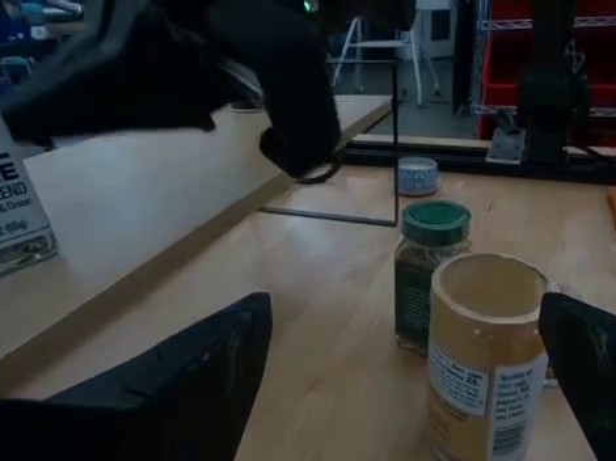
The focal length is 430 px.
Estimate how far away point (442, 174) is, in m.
0.659
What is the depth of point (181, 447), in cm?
6.6
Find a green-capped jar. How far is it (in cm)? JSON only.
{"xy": [438, 218], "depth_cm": 27.8}
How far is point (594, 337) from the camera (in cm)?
8.5
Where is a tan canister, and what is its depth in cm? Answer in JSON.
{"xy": [488, 358], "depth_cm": 18.7}
